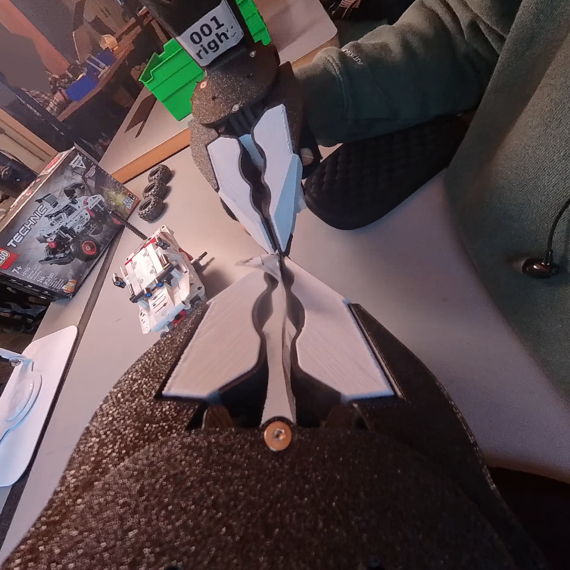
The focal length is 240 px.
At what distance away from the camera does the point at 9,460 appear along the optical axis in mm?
338

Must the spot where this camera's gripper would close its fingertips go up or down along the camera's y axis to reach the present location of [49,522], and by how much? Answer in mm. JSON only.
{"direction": "down", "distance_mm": 58}

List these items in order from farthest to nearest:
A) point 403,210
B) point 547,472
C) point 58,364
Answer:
point 58,364, point 403,210, point 547,472

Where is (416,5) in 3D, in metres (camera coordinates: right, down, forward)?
(0.126, -0.268, 0.229)

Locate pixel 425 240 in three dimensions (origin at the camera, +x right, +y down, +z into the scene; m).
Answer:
(0.136, -0.043, 0.231)

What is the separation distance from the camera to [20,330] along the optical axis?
1508 mm

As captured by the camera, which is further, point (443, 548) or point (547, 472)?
point (547, 472)

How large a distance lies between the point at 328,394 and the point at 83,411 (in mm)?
409

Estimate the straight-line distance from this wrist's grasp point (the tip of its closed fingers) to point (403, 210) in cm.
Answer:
17.8

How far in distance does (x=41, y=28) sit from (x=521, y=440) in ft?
16.917

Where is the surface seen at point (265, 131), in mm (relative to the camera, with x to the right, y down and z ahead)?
(-13, -105, 164)

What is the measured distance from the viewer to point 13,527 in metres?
0.282

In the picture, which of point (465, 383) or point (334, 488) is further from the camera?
point (465, 383)

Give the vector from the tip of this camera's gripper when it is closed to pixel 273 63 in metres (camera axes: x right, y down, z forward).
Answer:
(-0.008, -0.138, 0.012)

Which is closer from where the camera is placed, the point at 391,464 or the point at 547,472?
the point at 391,464

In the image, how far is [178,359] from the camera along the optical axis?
0.074 m

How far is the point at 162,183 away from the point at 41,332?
390mm

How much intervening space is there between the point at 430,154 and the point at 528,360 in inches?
8.21

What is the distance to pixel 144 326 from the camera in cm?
23.8

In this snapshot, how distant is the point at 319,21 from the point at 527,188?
644 millimetres

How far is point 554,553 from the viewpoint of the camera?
11.4 centimetres

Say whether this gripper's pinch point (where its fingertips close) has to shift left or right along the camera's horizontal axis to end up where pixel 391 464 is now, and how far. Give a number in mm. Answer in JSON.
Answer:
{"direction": "right", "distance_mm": 21}

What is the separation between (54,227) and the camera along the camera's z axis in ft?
1.484

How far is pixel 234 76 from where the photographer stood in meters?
0.176

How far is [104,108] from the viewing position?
2.685 m

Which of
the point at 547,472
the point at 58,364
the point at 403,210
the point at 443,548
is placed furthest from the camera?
the point at 58,364

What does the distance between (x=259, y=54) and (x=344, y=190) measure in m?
0.149
